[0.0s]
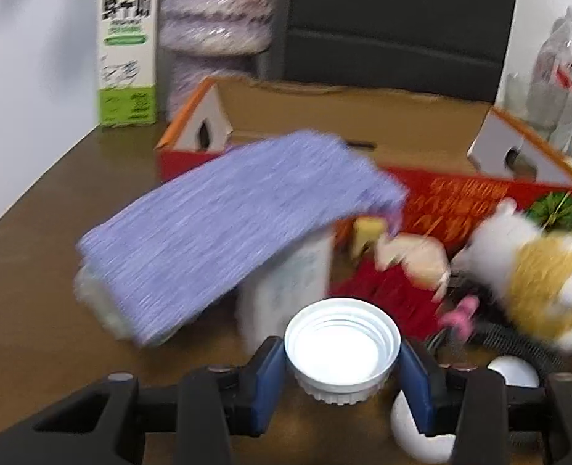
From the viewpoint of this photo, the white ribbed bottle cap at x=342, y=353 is 144 millimetres away.
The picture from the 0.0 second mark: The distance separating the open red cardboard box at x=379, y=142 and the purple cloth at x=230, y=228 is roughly 373 millimetres.
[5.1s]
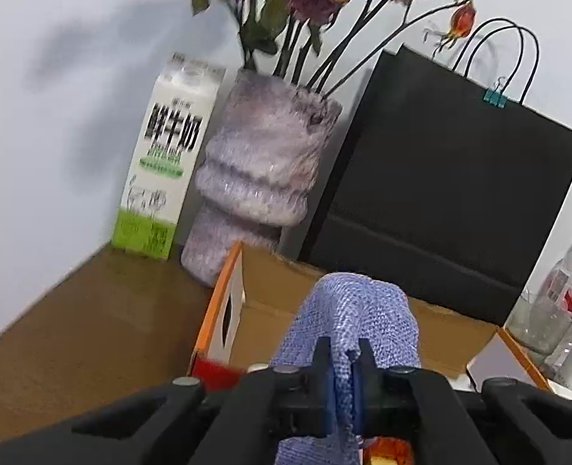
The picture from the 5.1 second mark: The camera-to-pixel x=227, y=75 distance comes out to 564 millimetres.
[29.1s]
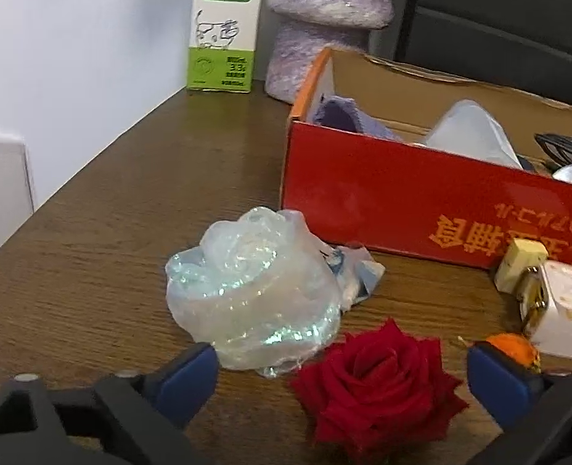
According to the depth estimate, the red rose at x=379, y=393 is 148 millimetres from the camera.
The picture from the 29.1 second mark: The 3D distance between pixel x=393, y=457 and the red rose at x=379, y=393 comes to 33 millimetres.
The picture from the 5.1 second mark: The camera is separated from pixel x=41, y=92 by 596 millimetres.
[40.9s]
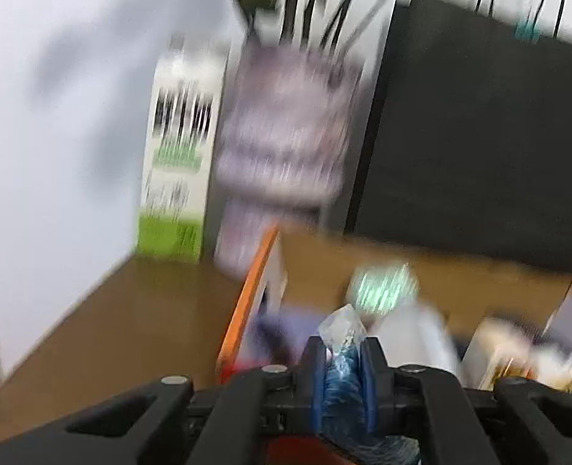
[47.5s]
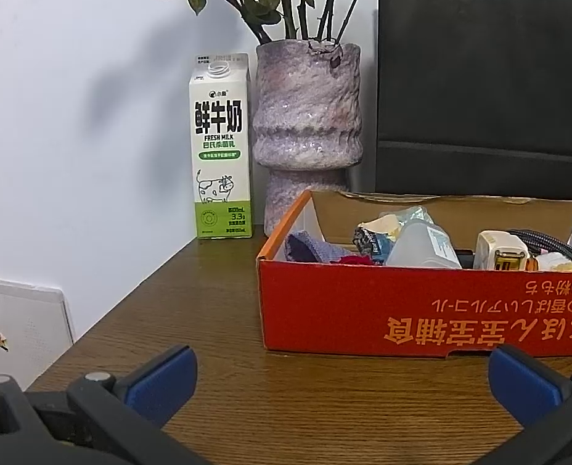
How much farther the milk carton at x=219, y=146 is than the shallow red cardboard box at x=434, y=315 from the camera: 268 millimetres.
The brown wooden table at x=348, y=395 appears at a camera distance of 278 millimetres.
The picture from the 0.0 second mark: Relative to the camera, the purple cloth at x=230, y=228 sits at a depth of 190 millimetres.
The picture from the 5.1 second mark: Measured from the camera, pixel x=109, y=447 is 67 millimetres away.
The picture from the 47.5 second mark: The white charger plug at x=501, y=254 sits 327 millimetres from the camera.
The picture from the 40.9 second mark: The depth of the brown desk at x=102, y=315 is 374 millimetres.
